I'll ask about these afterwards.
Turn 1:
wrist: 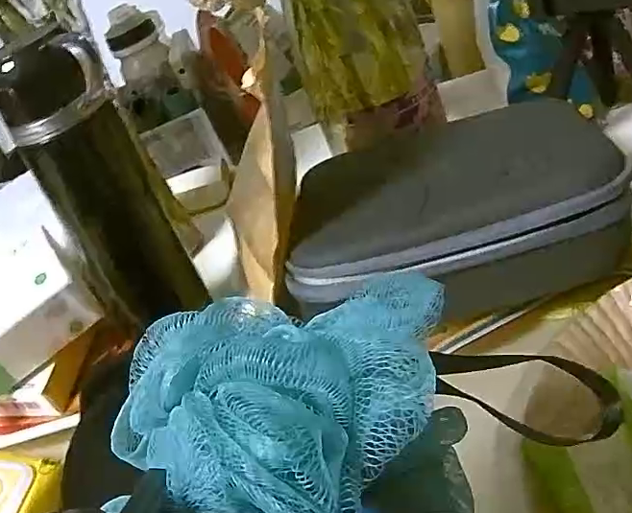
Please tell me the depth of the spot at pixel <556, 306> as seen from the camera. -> The camera is 411 mm from the spot at pixel <556, 306>.
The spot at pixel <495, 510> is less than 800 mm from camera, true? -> Yes
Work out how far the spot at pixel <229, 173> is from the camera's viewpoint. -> About 667 mm from the camera.
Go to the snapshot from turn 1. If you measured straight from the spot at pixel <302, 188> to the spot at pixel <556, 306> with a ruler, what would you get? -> That's roughly 174 mm.
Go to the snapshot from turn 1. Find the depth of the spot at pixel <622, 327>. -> That's 360 mm.
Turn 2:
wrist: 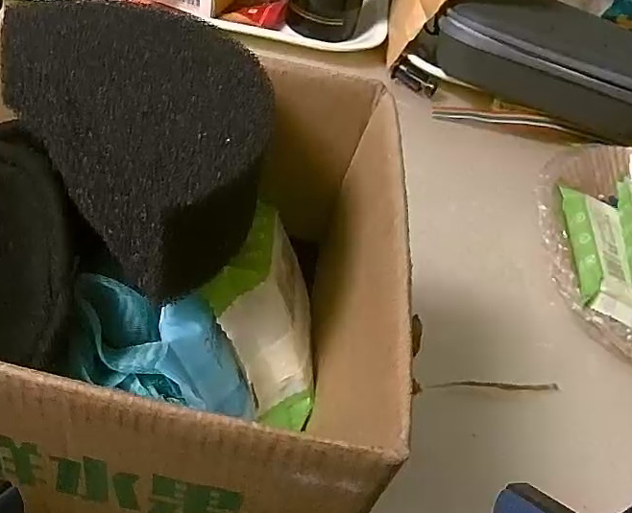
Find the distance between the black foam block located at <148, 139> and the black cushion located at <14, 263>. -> Straight line: 73 mm.
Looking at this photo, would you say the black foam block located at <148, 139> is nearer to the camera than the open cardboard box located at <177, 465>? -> No
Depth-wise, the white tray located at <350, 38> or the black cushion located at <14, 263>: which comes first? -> Closer: the black cushion
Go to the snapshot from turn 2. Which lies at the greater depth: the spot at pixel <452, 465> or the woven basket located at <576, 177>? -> Looks like the woven basket located at <576, 177>.
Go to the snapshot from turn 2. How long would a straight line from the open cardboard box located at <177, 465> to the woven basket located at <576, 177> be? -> Somewhere around 445 mm.
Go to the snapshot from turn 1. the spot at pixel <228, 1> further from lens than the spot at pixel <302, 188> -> No
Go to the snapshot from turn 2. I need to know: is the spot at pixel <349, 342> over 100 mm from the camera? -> Yes
